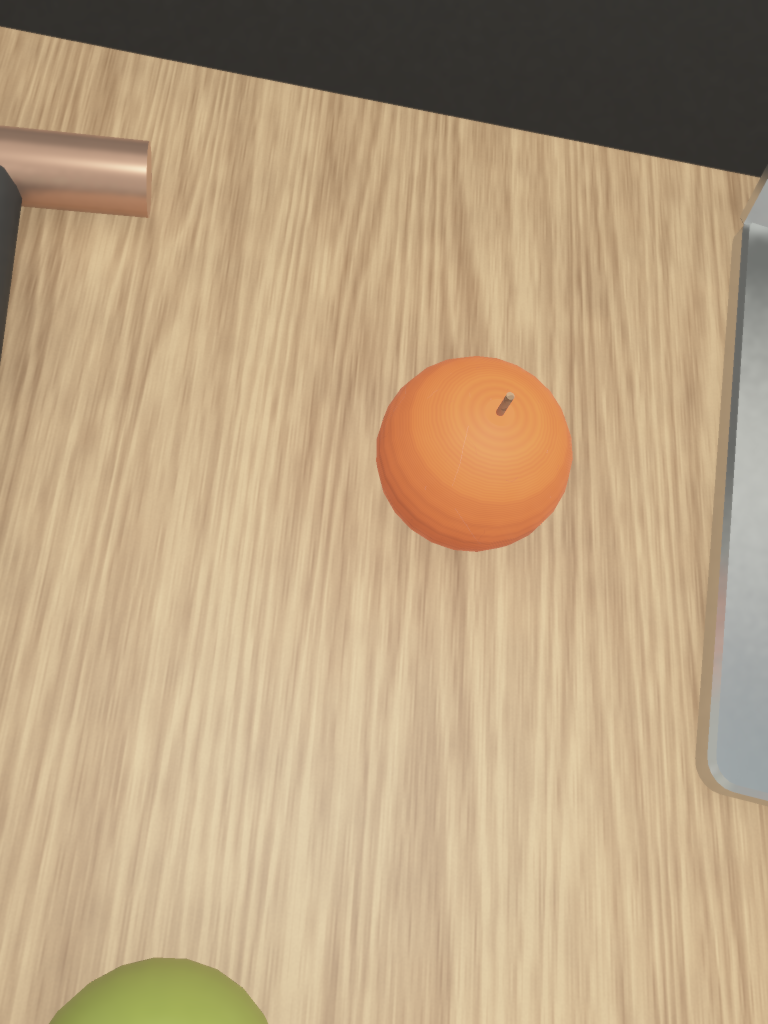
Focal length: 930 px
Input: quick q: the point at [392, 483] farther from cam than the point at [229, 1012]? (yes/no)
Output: yes
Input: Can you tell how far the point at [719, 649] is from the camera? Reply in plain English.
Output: The camera's distance to the point at [719, 649] comes out to 31.2 cm.
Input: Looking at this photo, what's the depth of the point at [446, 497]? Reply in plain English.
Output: The camera's distance to the point at [446, 497] comes out to 27.6 cm.
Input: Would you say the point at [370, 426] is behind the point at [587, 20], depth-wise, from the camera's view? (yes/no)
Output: no
